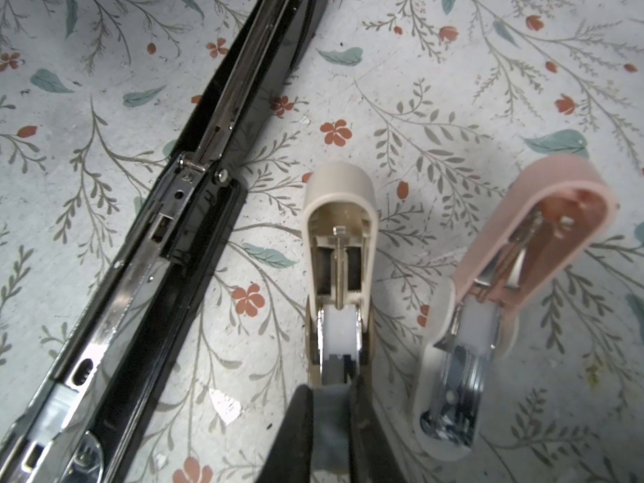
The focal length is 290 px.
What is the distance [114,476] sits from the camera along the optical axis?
0.405ft

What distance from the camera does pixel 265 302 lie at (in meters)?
0.140

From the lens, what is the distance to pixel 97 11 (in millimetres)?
192

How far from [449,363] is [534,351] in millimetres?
49

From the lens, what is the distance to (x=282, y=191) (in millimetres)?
153

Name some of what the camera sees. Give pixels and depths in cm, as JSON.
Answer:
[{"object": "grey staple strip", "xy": [330, 431], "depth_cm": 8.1}]

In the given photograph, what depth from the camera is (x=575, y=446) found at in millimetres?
117

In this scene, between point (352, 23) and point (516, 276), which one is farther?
point (352, 23)

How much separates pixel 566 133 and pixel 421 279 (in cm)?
11.3

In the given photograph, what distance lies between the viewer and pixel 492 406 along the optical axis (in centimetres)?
12.3

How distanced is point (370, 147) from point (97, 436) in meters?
0.176

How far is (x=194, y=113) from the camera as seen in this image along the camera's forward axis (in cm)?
13.4

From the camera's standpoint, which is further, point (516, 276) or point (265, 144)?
point (265, 144)

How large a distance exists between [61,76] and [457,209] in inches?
9.73

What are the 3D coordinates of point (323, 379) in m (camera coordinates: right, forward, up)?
(0.001, 0.113, -0.050)

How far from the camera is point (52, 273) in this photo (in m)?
0.151

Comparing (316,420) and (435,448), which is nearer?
(316,420)

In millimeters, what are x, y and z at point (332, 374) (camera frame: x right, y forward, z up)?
(4, 111, -48)
